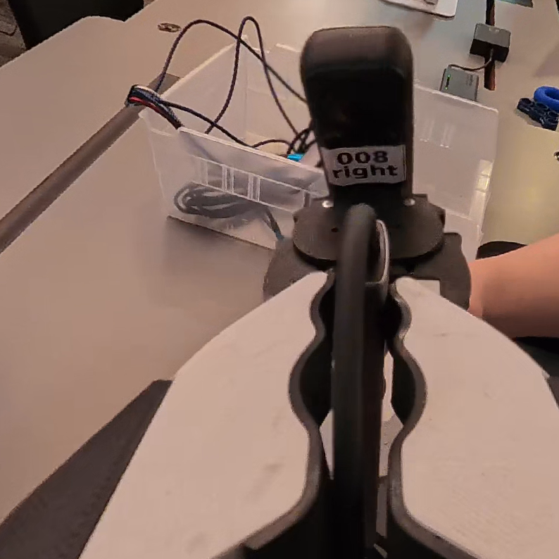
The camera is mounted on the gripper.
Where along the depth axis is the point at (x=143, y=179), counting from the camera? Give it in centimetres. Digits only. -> 59.9
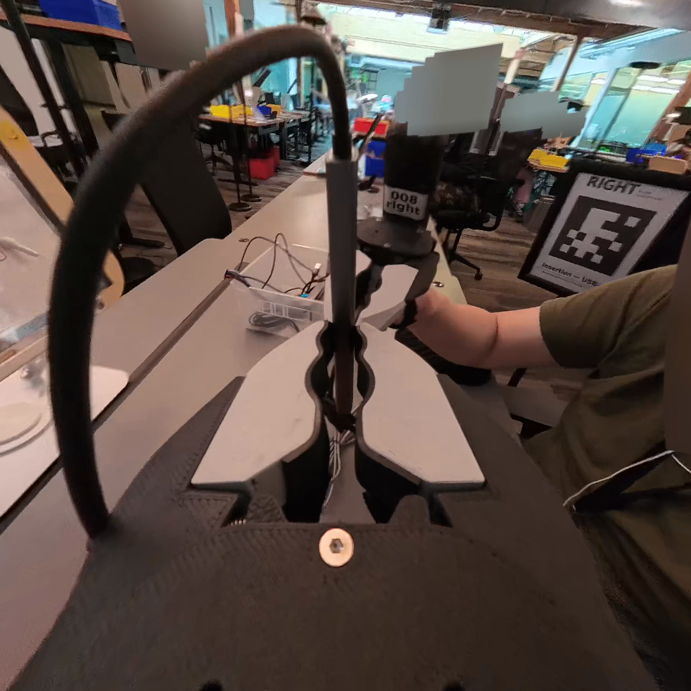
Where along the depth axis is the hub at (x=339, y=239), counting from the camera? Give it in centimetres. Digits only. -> 10.0
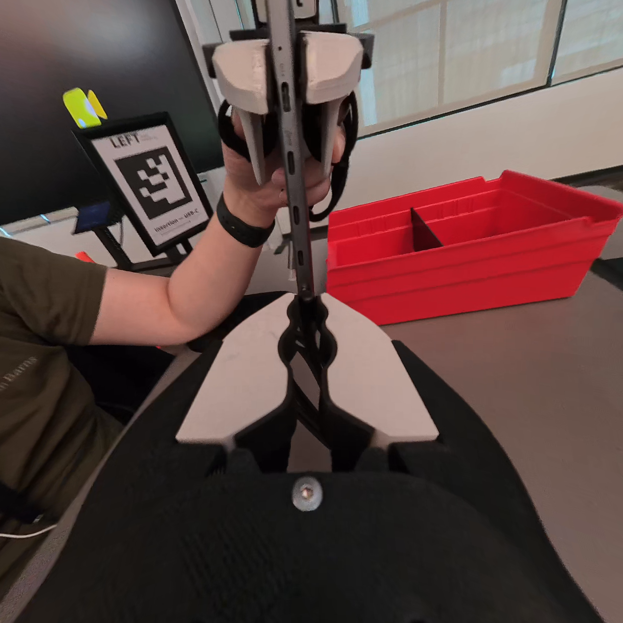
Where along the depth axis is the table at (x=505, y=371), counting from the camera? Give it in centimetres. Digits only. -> 25.3
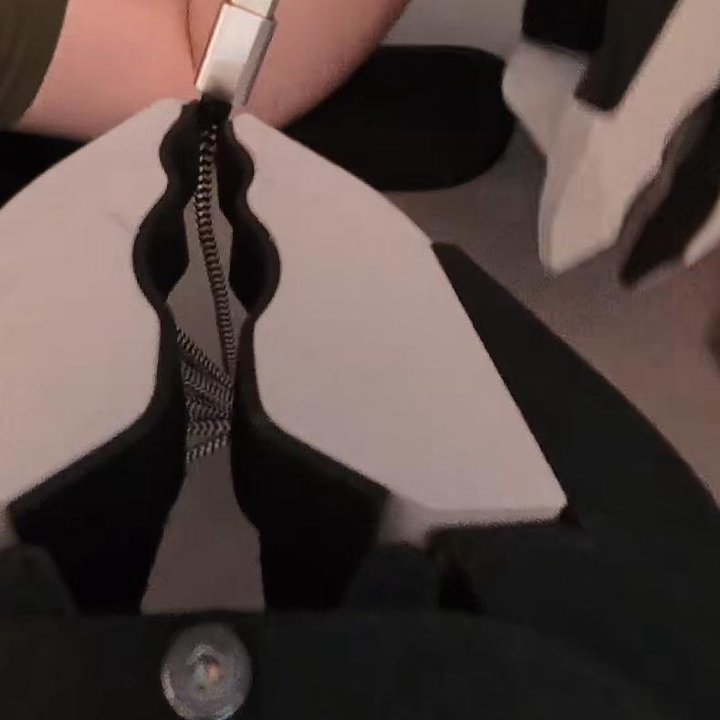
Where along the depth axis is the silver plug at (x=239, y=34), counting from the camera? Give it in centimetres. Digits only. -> 11.6
